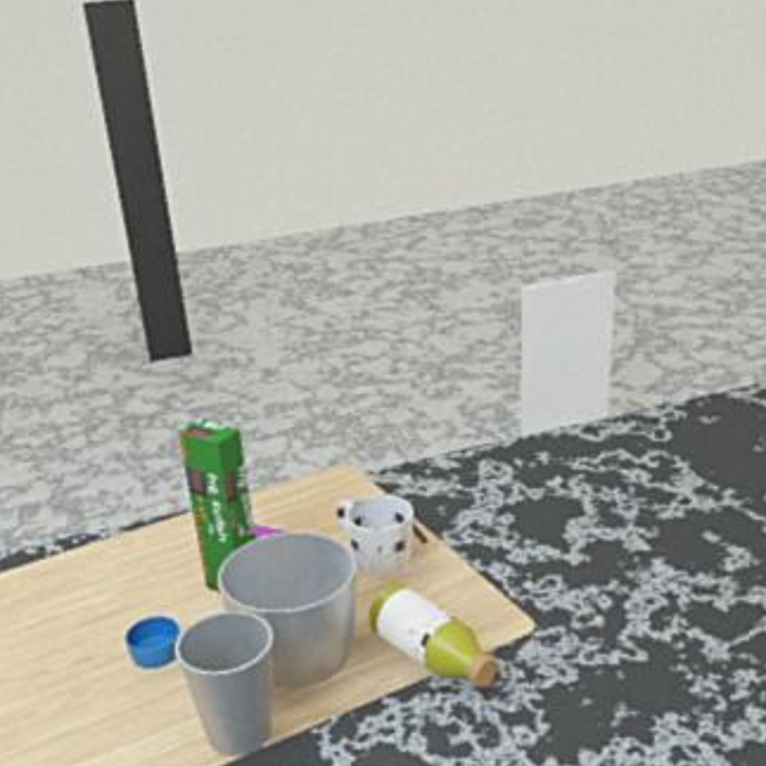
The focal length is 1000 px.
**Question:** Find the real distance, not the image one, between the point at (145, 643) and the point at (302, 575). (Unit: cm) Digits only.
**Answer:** 18.6

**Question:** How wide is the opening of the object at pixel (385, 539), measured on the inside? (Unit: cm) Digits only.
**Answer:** 7.5

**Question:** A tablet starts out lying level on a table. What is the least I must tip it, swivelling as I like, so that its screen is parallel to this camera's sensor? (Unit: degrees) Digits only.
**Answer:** 66

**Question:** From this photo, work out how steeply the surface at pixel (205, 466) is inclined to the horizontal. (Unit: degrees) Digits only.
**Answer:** 90

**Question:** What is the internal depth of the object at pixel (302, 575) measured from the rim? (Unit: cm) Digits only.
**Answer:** 10.2

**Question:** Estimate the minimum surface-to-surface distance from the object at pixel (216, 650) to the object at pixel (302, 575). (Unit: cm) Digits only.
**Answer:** 1.2

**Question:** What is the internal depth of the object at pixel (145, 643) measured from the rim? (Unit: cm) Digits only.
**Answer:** 2.3

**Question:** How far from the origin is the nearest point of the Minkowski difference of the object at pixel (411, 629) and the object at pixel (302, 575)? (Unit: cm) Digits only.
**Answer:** 1.5

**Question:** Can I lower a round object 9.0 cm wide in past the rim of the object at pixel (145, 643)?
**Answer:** No

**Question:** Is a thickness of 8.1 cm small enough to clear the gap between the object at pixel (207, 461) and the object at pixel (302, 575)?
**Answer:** No

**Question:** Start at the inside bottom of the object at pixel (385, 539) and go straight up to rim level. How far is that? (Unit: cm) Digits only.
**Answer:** 6.1

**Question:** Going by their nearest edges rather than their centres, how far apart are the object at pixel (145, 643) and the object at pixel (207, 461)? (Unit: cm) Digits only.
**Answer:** 8.5

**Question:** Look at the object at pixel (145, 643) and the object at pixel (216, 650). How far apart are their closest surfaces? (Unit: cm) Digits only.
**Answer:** 10.1

